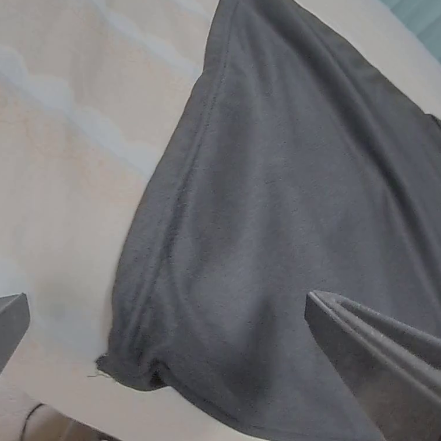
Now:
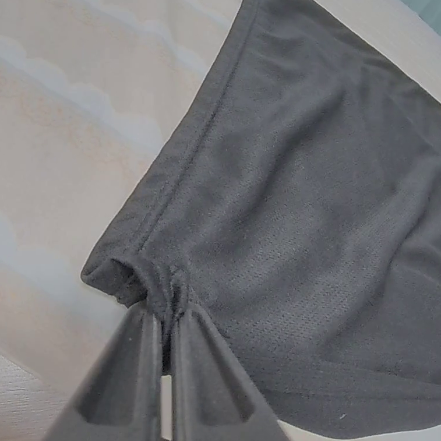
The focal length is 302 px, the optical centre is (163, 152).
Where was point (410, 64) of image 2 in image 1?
[375, 52]
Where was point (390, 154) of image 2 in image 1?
[340, 134]
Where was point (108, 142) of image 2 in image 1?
[13, 102]
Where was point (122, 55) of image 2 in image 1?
[46, 16]
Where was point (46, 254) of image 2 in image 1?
out of view
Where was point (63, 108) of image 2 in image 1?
out of view
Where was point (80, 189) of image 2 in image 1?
out of view
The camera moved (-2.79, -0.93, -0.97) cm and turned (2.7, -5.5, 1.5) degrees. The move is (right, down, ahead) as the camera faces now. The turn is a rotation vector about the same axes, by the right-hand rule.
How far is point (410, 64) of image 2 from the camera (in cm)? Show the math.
Same point in image 1: (375, 52)
Lens distortion: too large to triangulate
Depth by eye ≈ 41.2 cm
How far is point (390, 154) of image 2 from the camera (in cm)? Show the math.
Same point in image 1: (340, 134)
Lens distortion: too large to triangulate
Depth by eye ≈ 21.0 cm
